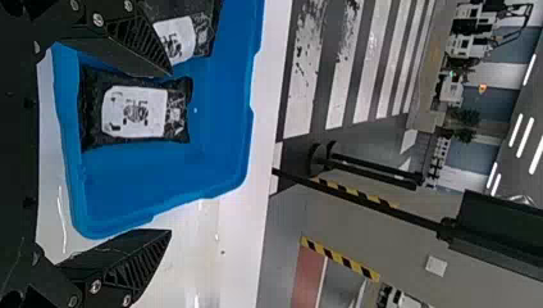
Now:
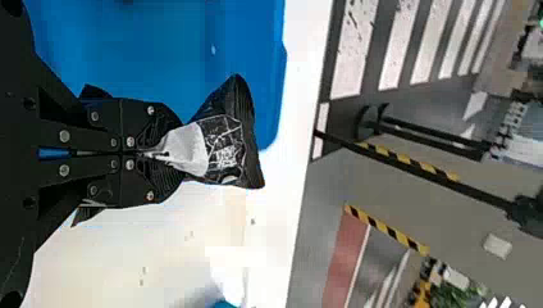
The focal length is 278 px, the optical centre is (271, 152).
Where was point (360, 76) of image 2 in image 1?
[309, 117]
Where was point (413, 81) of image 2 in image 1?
[354, 121]
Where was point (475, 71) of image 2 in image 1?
[405, 111]
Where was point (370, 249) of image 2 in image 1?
[329, 280]
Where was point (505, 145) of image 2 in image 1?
[437, 175]
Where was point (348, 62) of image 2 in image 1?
[298, 105]
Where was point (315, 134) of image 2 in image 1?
[272, 172]
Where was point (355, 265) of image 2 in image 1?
[316, 296]
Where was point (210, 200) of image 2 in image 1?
[188, 233]
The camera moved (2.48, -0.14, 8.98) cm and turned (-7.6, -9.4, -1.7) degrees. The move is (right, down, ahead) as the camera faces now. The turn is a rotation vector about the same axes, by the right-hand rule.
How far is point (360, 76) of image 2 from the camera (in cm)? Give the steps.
In image 1: (309, 117)
Lens distortion: small
With the camera's turn undone = (309, 117) rotated by (7.6, 9.4, 1.7) degrees = (360, 78)
Parallax in y = 78 − 76 = 2 px, too small to triangulate
Depth ≈ 213.2 cm
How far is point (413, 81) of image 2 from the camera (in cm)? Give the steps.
In image 1: (354, 121)
Lens distortion: small
With the camera's turn undone = (354, 121) rotated by (7.6, 9.4, 1.7) degrees = (411, 83)
Parallax in x = 411 − 413 = -2 px, too small to triangulate
Depth ≈ 295.6 cm
